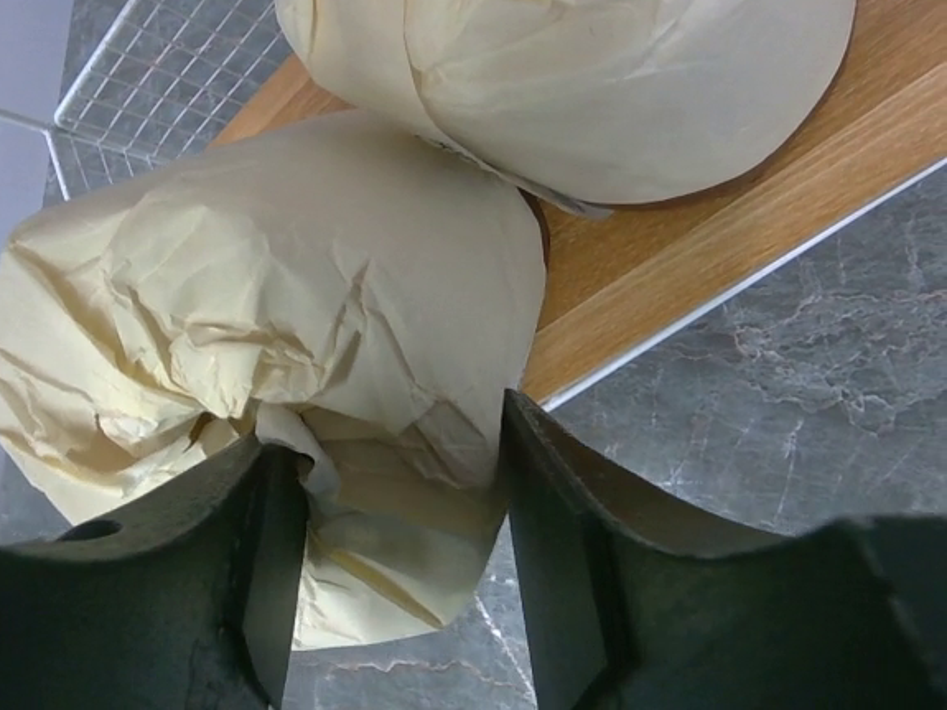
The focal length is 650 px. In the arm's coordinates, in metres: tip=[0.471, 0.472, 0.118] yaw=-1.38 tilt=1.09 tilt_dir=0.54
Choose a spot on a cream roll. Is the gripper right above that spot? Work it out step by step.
Cream roll: pixel (272, 298)
Where the gripper would land: (408, 405)
Error right in the picture ≈ 0.006 m, ignoring height (the point only appears left of the landing spot because of the viewpoint)
Error up in the picture ≈ 0.018 m
Picture right, in the arm's axes = (cos(yaw), sin(yaw)) = (cos(-1.38), sin(-1.38)) = (0.190, -0.982)
Picture up, in the arm's axes = (-sin(yaw), cos(yaw)) = (0.982, 0.190)
Move = error right × picture right + error up × picture up = 0.006 × (0.190, -0.982) + 0.018 × (0.982, 0.190) = (0.019, -0.002) m
New position = tip + move = (0.471, 0.472) + (0.019, -0.002) = (0.490, 0.470) m
Distance to move = √(0.019² + (-0.002)²) = 0.019 m
Lined up (within 0.02 m)? 0.019 < 0.02, so yes
